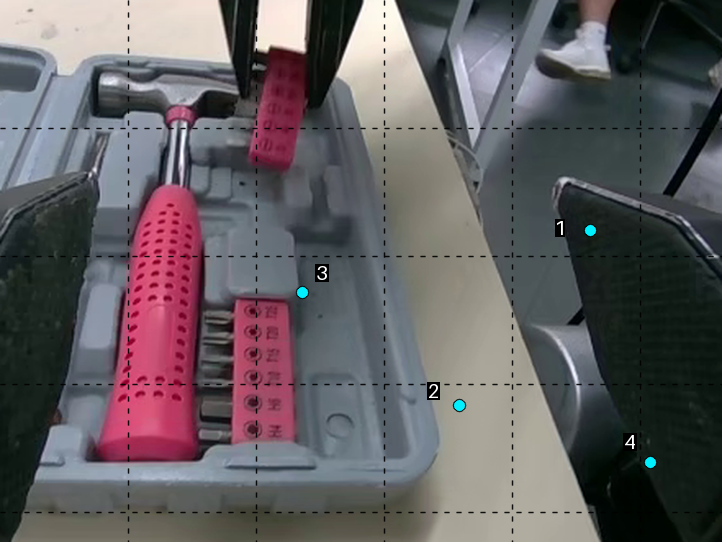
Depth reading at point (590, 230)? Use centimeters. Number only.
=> 9.5
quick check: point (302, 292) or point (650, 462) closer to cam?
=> point (650, 462)
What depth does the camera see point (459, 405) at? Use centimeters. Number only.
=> 18.5
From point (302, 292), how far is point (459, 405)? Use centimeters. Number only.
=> 5.7
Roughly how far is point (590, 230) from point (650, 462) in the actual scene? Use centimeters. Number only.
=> 3.2
